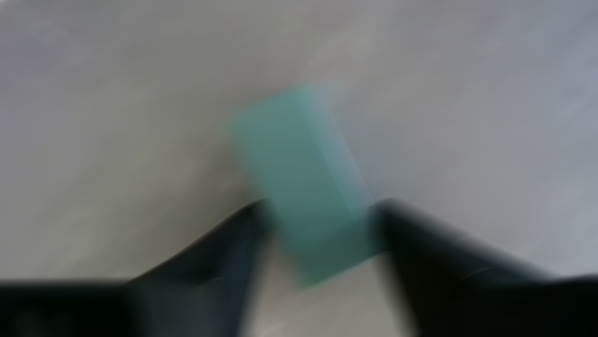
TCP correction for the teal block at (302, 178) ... 0.9 centimetres to the left and 2.0 centimetres up
